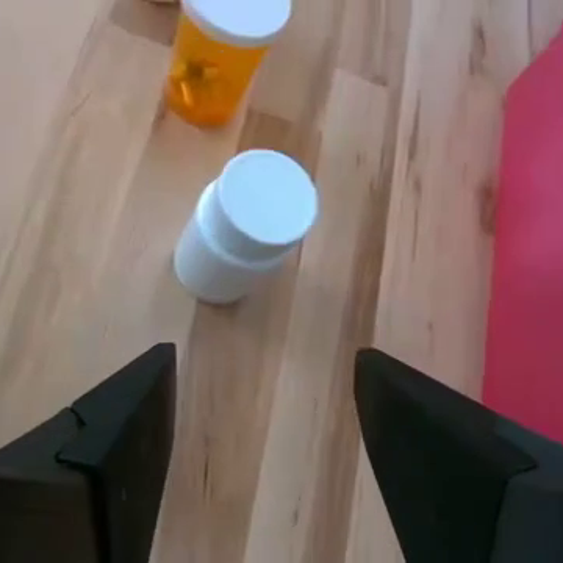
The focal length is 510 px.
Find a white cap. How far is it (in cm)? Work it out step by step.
Position in the image: (246, 30)
Opposite edges: (196, 24), (285, 24)
Size in pixels = 285 - 196 = 89 px
Actual size ~ 3.6 cm
Distance from the camera = focal length * actual size / size in pixels = 510 * 3.6 / 89 = 20.6 cm
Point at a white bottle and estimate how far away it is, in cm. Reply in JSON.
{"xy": [257, 208], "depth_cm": 16.8}
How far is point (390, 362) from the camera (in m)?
0.098
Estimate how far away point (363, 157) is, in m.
0.278
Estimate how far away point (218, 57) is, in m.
0.208
